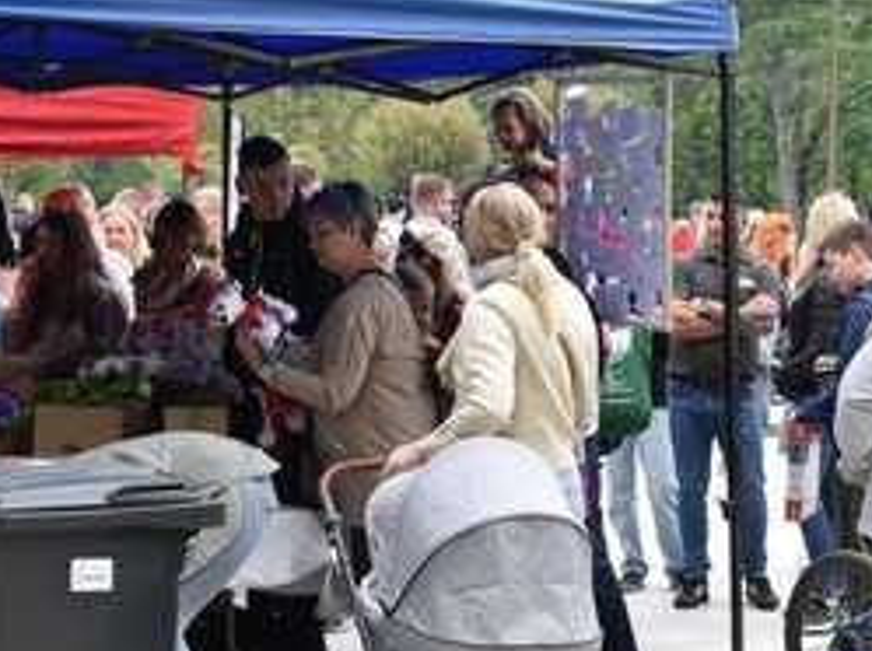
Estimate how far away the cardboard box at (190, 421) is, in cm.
816.4
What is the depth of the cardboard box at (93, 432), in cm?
818.0
